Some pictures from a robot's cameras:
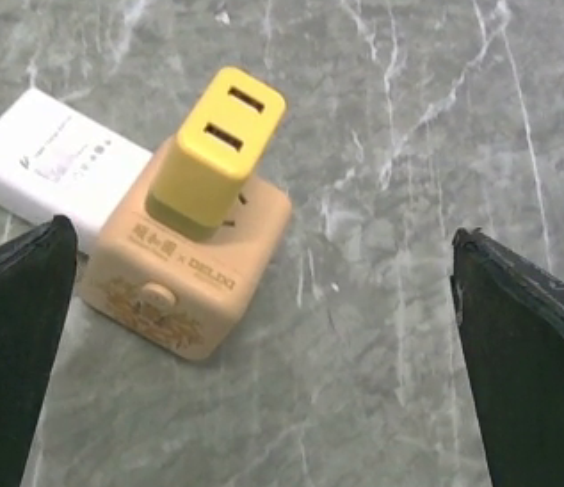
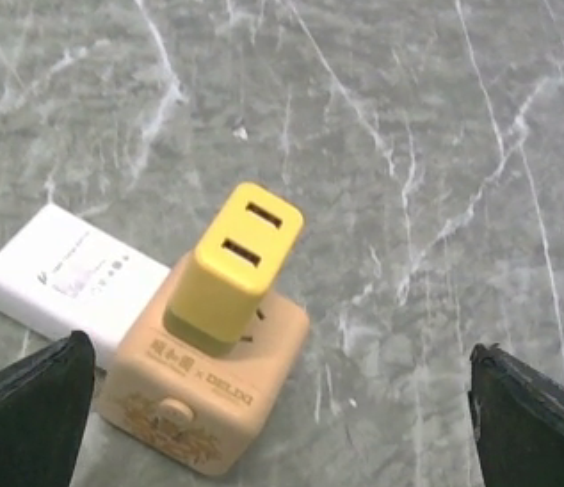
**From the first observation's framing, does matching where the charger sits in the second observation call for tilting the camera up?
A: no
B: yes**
B

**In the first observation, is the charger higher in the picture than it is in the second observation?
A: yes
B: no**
A

